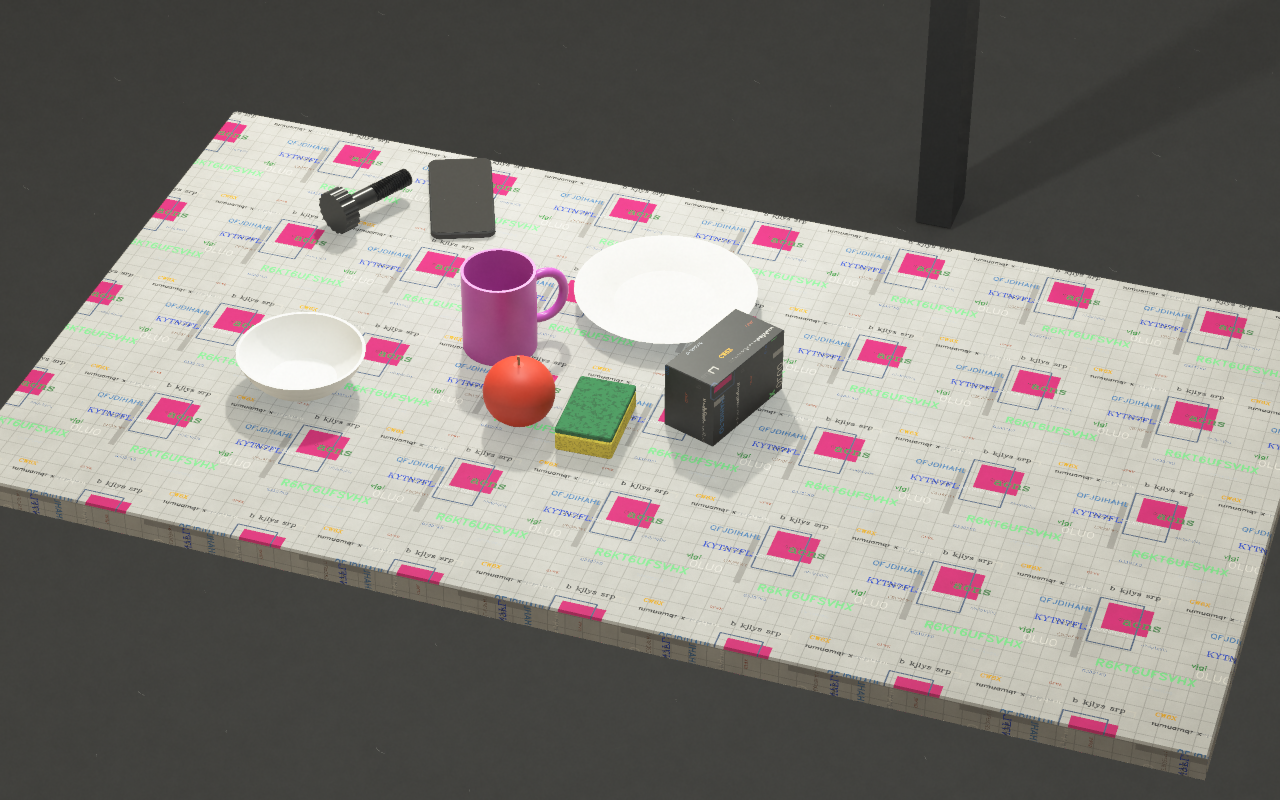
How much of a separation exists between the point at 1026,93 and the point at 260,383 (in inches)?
96.19

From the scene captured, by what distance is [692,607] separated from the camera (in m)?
3.09

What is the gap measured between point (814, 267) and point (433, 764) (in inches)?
40.40

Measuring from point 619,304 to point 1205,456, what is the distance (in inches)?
24.57

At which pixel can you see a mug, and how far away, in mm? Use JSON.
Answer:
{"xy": [503, 304], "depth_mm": 3329}

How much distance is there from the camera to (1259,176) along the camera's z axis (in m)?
5.27

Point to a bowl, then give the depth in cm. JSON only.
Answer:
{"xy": [301, 355], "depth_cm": 337.9}

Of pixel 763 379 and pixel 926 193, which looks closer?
pixel 763 379

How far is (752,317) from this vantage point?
3.32 metres

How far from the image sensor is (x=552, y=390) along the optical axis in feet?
10.75

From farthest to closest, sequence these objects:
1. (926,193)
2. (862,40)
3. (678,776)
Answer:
(862,40) → (926,193) → (678,776)

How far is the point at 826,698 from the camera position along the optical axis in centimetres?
431.8

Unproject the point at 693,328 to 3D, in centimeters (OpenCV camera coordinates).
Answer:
(5.5, -7.3, 342.1)

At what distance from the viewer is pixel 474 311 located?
10.969 ft

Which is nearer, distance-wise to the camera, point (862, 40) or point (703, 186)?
point (703, 186)

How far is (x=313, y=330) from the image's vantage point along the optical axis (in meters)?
3.38

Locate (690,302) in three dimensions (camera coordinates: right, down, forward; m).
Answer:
(0.052, -0.101, 3.458)

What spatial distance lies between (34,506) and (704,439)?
654mm

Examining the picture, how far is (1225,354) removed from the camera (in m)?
3.40
